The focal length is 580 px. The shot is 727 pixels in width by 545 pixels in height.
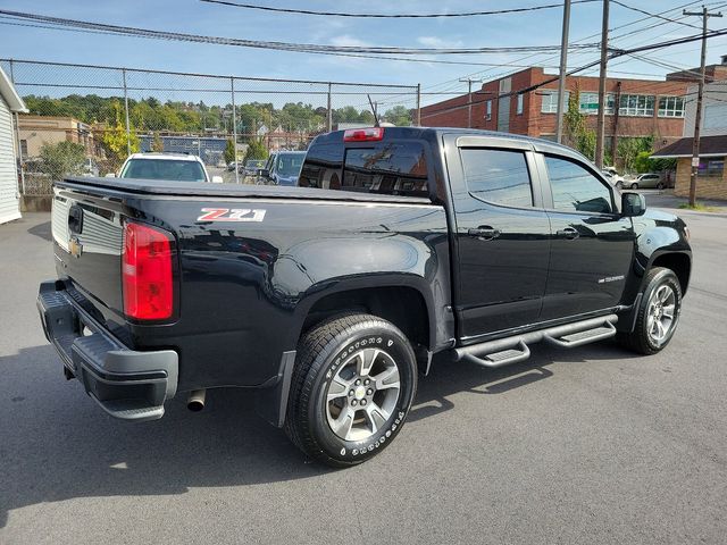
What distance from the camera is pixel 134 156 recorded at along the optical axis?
11539 mm

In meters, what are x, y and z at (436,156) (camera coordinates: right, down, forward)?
(0.48, -0.76, 3.76)

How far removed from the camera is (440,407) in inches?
166

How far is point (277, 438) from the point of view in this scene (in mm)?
3691

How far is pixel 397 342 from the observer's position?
134 inches

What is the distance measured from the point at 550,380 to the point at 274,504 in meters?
2.68

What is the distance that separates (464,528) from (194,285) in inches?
68.4

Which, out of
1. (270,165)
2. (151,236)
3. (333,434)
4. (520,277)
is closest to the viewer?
(151,236)

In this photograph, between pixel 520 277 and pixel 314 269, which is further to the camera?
pixel 520 277

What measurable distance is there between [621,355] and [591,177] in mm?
1754

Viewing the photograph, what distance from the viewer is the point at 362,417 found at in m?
3.45

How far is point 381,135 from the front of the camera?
4188 mm

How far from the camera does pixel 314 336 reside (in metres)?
3.19

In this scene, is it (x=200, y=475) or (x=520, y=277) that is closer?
(x=200, y=475)

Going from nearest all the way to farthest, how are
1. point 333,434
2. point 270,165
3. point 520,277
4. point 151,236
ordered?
1. point 151,236
2. point 333,434
3. point 520,277
4. point 270,165

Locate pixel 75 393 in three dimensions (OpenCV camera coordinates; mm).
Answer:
(-2125, 893, 4277)

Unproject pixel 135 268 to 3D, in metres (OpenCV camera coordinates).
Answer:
(-1.04, -0.02, 2.65)

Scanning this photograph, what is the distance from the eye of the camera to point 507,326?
416cm

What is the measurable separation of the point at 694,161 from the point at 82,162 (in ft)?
89.4

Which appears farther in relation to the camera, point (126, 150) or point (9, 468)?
point (126, 150)

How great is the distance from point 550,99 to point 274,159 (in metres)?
41.5

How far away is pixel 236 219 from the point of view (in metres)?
2.81

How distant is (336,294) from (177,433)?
1427mm
